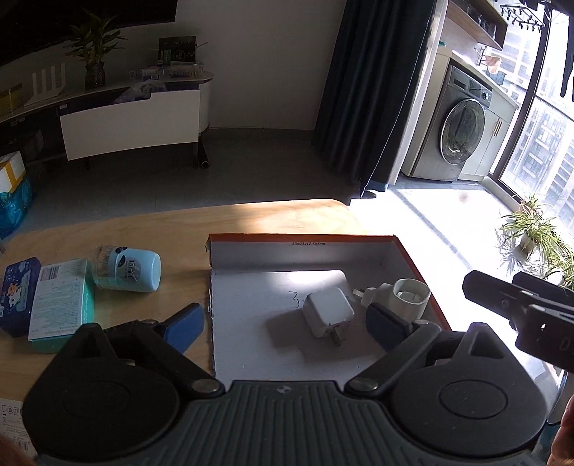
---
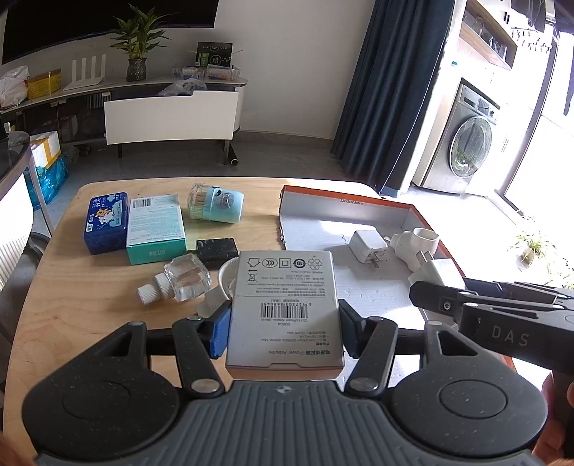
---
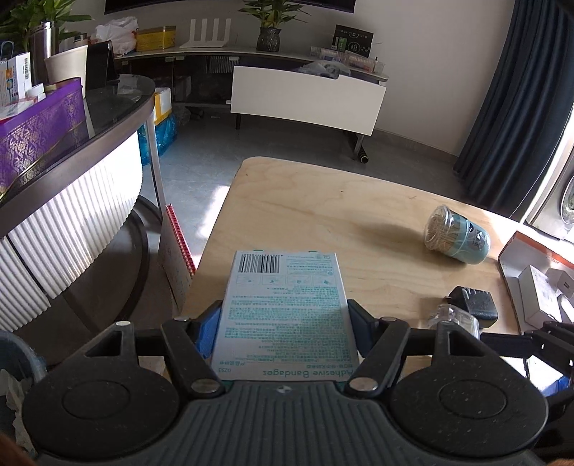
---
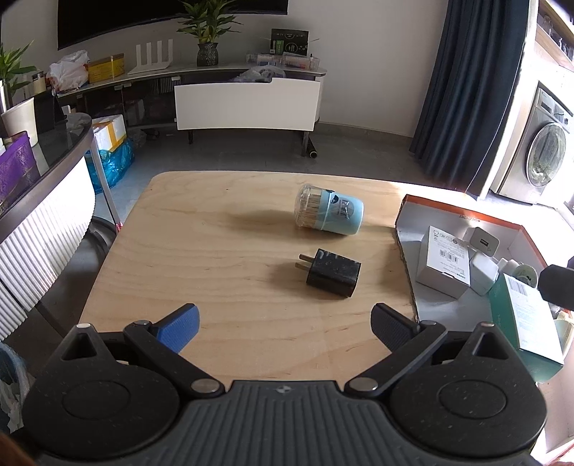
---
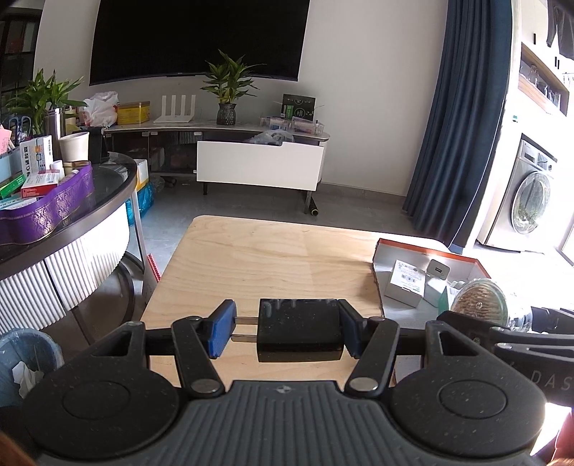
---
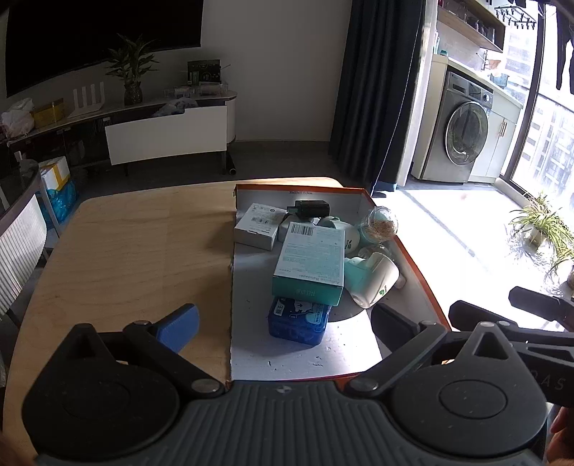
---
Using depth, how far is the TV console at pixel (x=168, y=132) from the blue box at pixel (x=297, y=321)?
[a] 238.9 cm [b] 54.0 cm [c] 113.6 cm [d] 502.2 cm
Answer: [c] 113.6 cm
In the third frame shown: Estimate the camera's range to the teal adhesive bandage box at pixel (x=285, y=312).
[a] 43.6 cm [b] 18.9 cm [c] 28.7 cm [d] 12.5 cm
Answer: [d] 12.5 cm
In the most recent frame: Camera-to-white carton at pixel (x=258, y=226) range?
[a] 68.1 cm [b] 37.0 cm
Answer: [b] 37.0 cm
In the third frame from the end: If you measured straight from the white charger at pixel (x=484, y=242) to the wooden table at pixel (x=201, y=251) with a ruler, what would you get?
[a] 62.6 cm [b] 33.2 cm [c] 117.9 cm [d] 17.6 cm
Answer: [b] 33.2 cm
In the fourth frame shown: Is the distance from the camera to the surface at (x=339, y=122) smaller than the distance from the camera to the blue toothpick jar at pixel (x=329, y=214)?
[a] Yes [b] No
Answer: [b] No
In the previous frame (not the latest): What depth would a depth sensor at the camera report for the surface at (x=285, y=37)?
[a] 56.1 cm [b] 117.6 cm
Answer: [b] 117.6 cm
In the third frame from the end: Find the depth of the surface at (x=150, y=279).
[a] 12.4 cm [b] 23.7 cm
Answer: [b] 23.7 cm
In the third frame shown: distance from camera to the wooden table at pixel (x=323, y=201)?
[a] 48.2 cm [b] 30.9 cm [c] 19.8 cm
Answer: [b] 30.9 cm
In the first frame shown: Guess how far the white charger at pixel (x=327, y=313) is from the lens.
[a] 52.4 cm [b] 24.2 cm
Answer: [b] 24.2 cm
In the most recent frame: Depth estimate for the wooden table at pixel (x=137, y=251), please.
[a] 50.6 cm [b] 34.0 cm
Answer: [b] 34.0 cm
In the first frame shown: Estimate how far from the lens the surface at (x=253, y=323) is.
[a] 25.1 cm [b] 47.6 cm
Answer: [a] 25.1 cm
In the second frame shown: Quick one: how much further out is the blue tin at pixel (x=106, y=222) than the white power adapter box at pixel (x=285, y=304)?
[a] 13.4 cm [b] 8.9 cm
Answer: [a] 13.4 cm
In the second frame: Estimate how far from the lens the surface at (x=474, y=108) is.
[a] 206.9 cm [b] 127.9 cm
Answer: [b] 127.9 cm
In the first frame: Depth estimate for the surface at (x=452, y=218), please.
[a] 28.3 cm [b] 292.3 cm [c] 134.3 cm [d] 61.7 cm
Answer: [c] 134.3 cm
